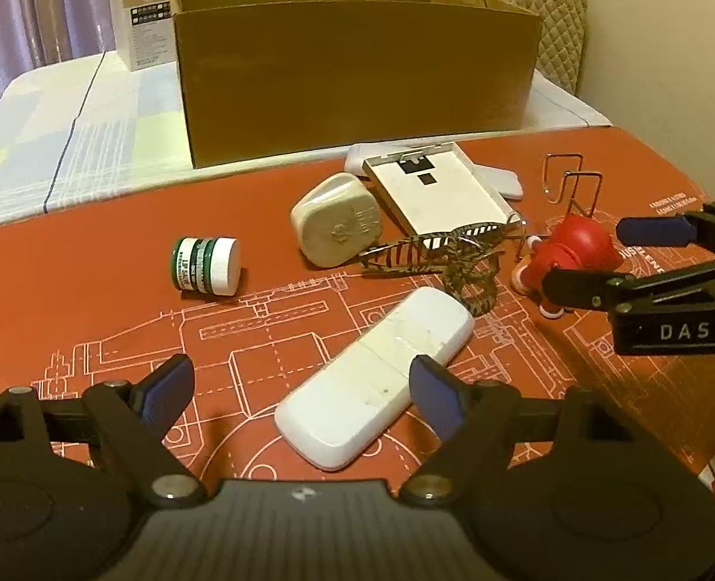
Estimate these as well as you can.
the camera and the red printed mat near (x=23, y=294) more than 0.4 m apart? no
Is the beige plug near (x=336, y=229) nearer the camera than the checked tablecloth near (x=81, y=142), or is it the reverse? the beige plug
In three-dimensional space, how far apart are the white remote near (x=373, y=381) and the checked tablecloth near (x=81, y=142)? 0.359 m
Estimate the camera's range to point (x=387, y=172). 0.309 m
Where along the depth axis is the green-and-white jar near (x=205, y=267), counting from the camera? 0.214 m
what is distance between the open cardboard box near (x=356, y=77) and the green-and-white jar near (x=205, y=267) 0.198 m
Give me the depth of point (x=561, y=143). 0.419 m
